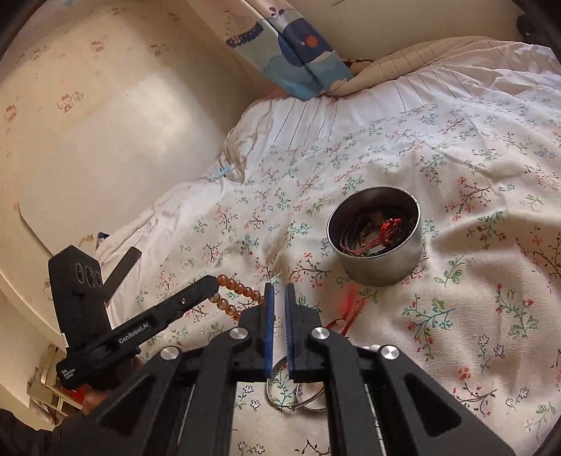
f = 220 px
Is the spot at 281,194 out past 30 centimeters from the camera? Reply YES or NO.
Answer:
YES
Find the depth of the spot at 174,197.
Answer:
65.4 centimeters
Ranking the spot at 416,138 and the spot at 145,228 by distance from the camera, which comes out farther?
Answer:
The spot at 145,228
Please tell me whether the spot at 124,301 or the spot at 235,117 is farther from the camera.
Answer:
The spot at 235,117
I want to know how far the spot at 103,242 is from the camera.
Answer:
49.2 centimeters
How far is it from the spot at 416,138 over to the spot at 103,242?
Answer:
78.9 centimeters
